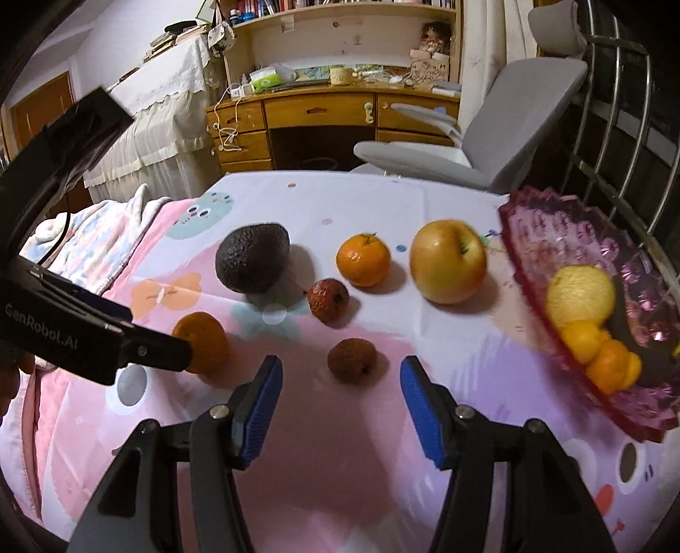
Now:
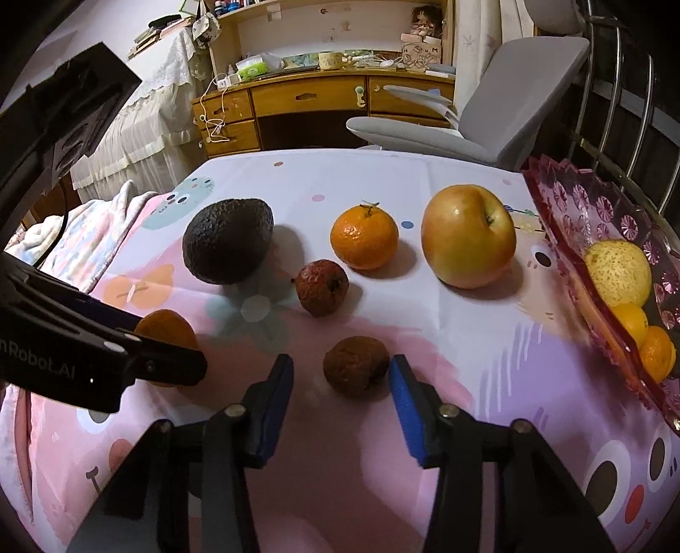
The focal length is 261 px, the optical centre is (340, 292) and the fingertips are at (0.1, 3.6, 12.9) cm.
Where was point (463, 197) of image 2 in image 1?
[442, 232]
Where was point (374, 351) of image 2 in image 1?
[365, 349]
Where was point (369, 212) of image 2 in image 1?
[368, 241]
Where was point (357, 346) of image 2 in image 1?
[353, 345]
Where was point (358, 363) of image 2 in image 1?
[353, 357]
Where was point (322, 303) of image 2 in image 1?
[328, 312]
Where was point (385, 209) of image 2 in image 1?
[380, 239]
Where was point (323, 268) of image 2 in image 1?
[329, 284]
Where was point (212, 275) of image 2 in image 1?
[241, 287]
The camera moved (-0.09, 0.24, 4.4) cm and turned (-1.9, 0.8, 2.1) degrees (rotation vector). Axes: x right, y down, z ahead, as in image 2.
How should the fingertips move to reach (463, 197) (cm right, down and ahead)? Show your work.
Match in image 1: (442, 232)
Lens distortion: too large to triangulate
Depth ~ 13.2 cm
Right of the camera ~ 7.2 cm
Down from the camera ~ -5.5 cm
Offset = (right, down, depth) - fingertips = (7.2, -5.5, 13.2) - (0.1, 3.6, 12.9) = (7.1, -9.1, 0.3) cm
Is that point where the fingertips would close? no
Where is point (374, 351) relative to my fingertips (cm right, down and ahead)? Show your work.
Match in image 1: (365, 349)
Lens distortion: small
Without the rotation = (365, 349) rotated by (1.9, -0.8, -2.1) degrees = (363, 339)
Shift in y = 339 - 351 = -12 px
Pixels from centre = 339 - 292 = 47 px
Depth = (focal length * move down - pixels from centre * move ahead) / shift = (261 * 0.24 - 47 * 4.4) / (-12) = (62.64 - 206.8) / (-12) = -144.16 / (-12) = 12.0 cm
Right of the camera = (x - centre x) * depth / focal length = (374 - 340) * 12.0 / 261 = 1.6 cm
Down from the camera = (y - centre y) * depth / focal length = (351 - 292) * 12.0 / 261 = 2.7 cm
Offset = (right, down, depth) - fingertips = (1.6, 2.7, 12.0) - (0.1, 3.6, 12.9) = (1.5, -0.9, -0.9) cm
Is that point where the fingertips would close? maybe
